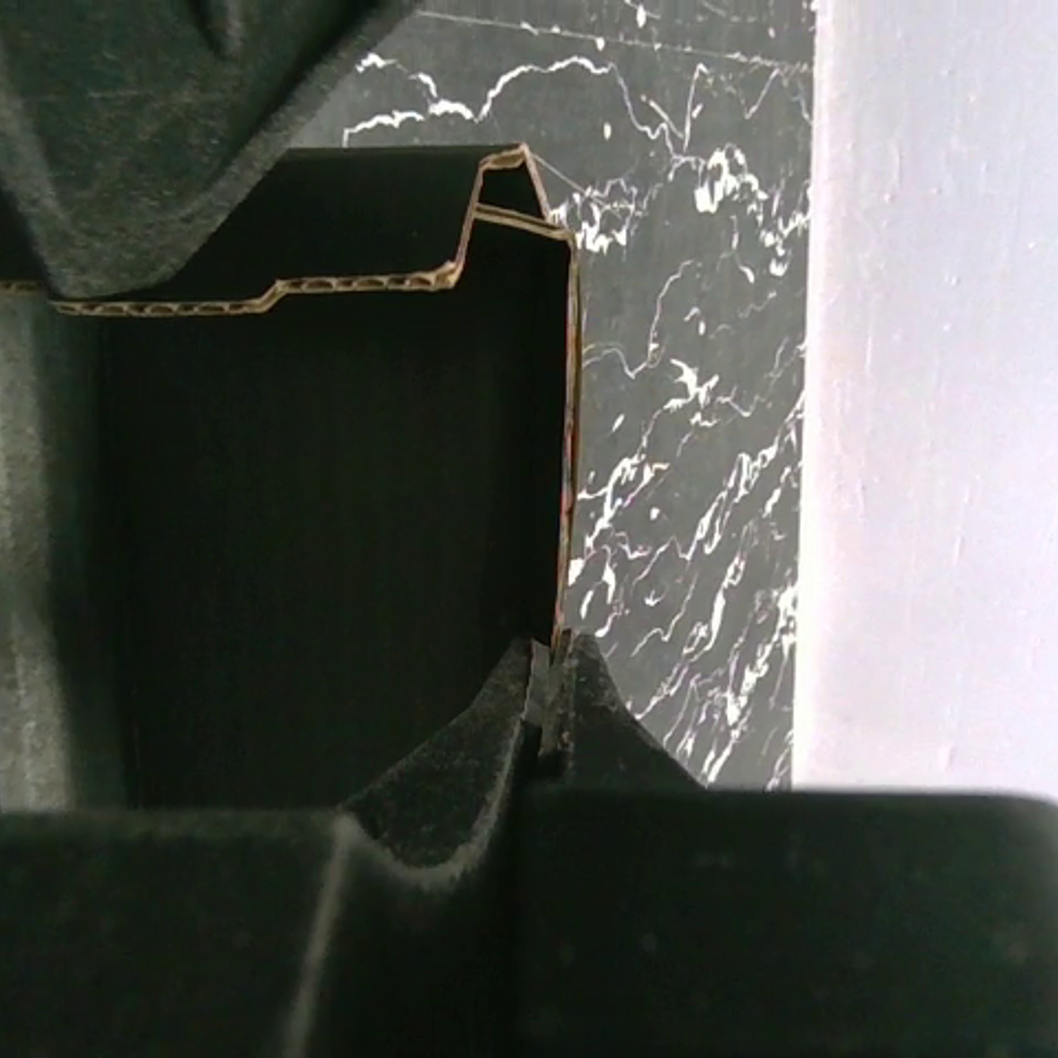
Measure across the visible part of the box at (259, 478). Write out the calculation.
Physical size ≈ 8.8 cm
Edge pixels: (56, 481), (569, 475)
Apparent size = √((569 - 56)² + (481 - 475)²) = 513 px
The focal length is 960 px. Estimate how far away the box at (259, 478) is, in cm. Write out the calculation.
Distance = focal length × physical size / apparent size = 960 × 8.8 / 513 = 16.5 cm
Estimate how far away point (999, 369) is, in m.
0.591
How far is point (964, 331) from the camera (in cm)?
59.2
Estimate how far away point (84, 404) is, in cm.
16.1
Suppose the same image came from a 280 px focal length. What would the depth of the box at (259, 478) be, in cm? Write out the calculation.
Distance = focal length × physical size / apparent size = 280 × 8.8 / 513 = 4.8 cm
